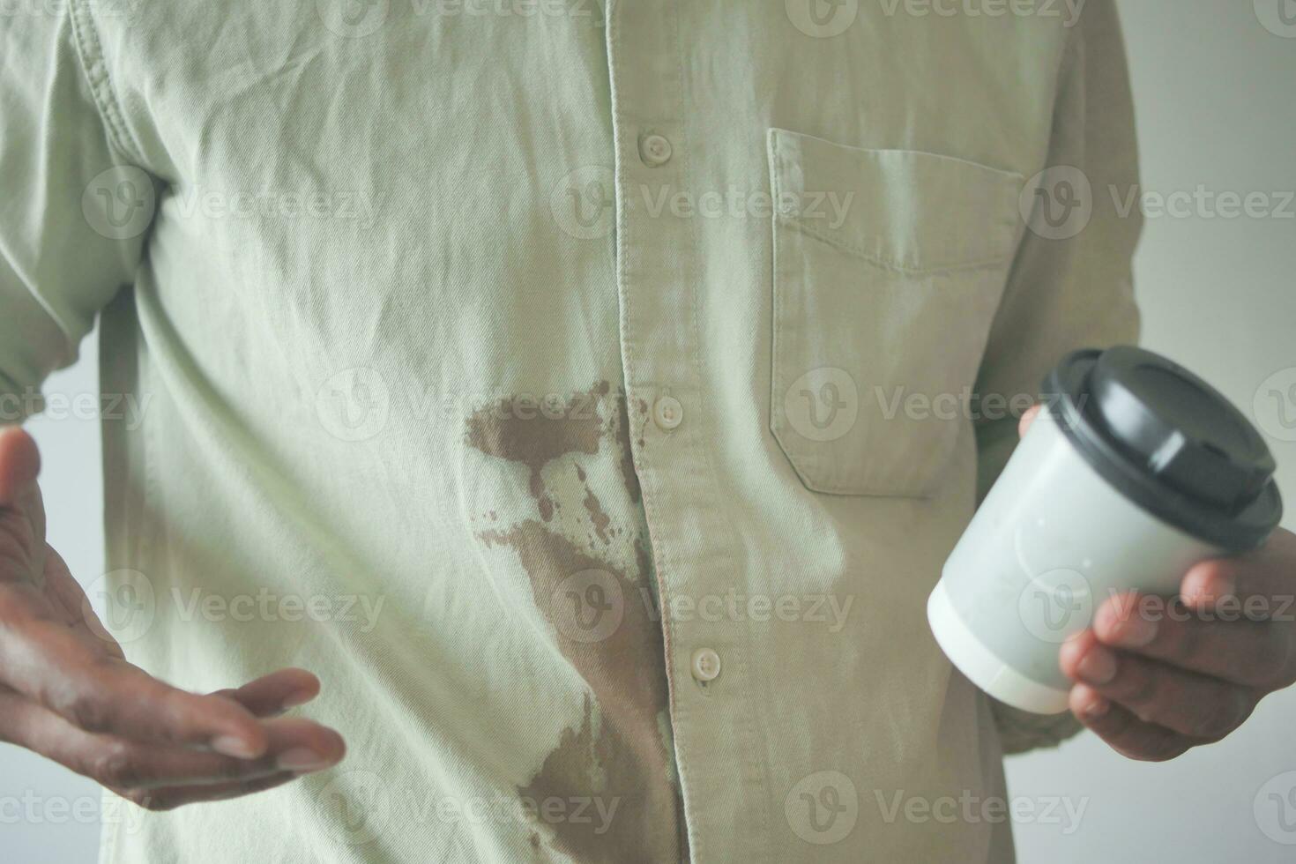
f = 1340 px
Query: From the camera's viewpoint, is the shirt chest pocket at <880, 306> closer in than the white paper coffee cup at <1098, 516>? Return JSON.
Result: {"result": false}
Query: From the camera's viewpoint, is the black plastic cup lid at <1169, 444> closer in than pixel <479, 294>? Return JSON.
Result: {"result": true}
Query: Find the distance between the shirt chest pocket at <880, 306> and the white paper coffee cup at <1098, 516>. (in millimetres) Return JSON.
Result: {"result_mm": 157}
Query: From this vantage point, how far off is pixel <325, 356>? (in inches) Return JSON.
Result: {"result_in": 19}
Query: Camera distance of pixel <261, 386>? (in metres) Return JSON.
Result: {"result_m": 0.51}
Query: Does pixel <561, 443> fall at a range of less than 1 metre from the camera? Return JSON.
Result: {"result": true}
